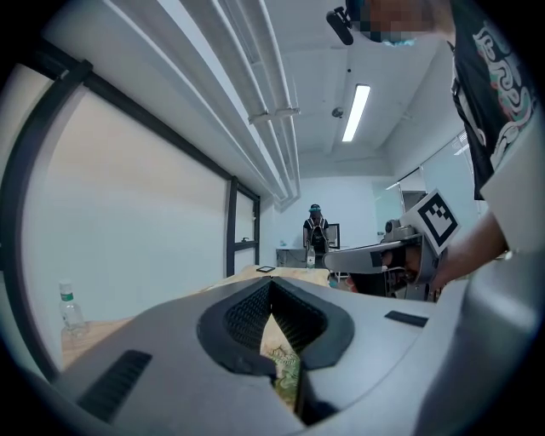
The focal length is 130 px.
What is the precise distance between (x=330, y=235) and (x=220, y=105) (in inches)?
94.58

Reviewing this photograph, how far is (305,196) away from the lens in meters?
3.271

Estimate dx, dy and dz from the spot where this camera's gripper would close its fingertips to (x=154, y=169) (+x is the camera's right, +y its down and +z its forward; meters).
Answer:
(-0.799, -0.367, 0.555)

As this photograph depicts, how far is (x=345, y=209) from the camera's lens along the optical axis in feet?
9.678

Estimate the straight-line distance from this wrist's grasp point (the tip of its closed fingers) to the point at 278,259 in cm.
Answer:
287.2

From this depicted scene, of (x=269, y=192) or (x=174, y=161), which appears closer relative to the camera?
(x=174, y=161)

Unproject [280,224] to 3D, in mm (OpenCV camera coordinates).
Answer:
(236, 214, 3309)

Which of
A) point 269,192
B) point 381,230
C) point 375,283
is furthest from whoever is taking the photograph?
point 381,230

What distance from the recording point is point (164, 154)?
28.64 inches

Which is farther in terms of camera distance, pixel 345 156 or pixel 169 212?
pixel 345 156

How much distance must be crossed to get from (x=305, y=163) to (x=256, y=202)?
2.046 m

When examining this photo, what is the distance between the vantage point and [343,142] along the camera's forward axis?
9.554 ft

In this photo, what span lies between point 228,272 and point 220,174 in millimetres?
1140

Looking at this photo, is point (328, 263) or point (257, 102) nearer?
point (328, 263)

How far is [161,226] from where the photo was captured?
73.0cm

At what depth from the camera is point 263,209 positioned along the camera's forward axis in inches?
94.21

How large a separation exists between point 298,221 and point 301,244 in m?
0.580

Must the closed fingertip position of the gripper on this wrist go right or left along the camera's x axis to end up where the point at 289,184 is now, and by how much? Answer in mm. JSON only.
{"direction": "right", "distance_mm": 353}

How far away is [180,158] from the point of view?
0.866m

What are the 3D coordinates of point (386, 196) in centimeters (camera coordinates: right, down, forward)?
(300.6, -52.2, 269.7)

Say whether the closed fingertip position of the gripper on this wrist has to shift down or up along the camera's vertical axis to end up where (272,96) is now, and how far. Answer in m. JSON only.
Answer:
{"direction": "up", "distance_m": 0.905}

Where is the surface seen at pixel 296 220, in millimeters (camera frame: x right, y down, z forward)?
(643, 101, 3224)

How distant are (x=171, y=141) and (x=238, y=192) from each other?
109.9 cm

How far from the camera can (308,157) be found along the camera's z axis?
134.29 inches

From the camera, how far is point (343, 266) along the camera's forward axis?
0.475ft

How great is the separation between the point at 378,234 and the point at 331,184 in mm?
1752

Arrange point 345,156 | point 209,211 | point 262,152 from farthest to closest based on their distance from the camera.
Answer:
point 345,156, point 262,152, point 209,211
